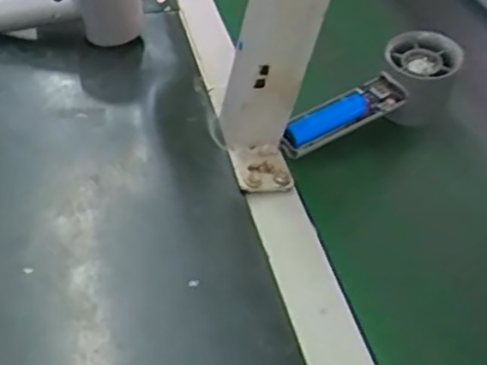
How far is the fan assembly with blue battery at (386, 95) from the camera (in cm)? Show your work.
Opposite edges: (292, 159), (446, 36)
Real span: about 15.3 cm
Span in pixels = sqrt((446 - 292)^2 + (159 - 36)^2) = 197 px
Focal length: about 620 px
Depth = focal length * real span / span in pixels = 620 * 15.3 / 197 = 48.2 cm
